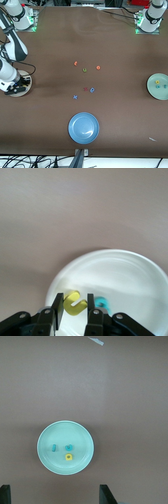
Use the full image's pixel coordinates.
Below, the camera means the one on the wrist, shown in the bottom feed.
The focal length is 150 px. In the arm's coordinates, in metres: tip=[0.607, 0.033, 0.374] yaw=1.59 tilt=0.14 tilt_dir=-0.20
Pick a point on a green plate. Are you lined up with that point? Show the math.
Green plate: at (48, 436)
Going straight down, the gripper lands at: (65, 425)
Error right in the picture ≈ -0.059 m
Error up in the picture ≈ -0.040 m
Picture right, in the arm's axes = (cos(yaw), sin(yaw)) = (cos(1.59), sin(1.59)) = (-0.019, 1.000)
Picture up, in the arm's axes = (-sin(yaw), cos(yaw)) = (-1.000, -0.019)
Move = error right * picture right + error up * picture up = -0.059 * (-0.019, 1.000) + (-0.040) * (-1.000, -0.019) = (0.041, -0.058) m
Target = tip + move = (0.607, 0.033) + (0.041, -0.058) = (0.648, -0.025) m
Length of the move = sqrt(0.041^2 + (-0.058)^2) = 0.071 m
Lined up (within 0.02 m)? 0.071 >= 0.02, so no
